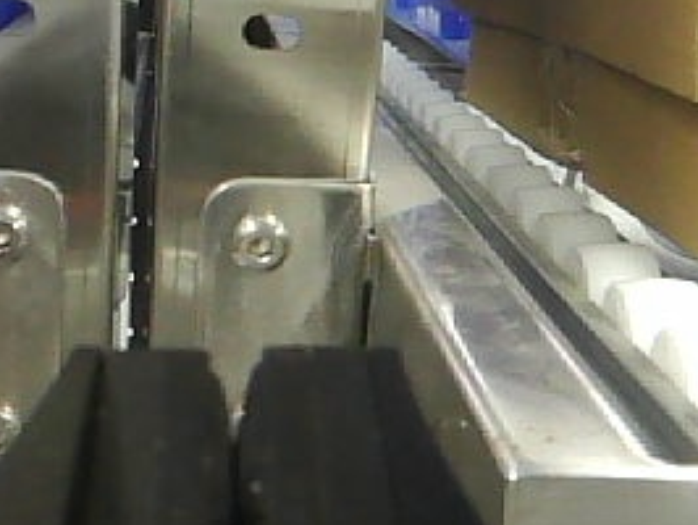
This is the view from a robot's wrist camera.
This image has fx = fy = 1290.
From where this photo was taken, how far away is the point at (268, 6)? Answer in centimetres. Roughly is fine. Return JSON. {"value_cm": 27}
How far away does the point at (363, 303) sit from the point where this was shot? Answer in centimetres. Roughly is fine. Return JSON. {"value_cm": 29}
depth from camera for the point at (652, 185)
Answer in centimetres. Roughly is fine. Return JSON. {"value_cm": 41}
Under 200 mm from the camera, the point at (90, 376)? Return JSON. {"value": true}
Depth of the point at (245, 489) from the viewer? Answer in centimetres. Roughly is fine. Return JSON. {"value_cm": 9}
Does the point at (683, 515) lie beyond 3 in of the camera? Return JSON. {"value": true}
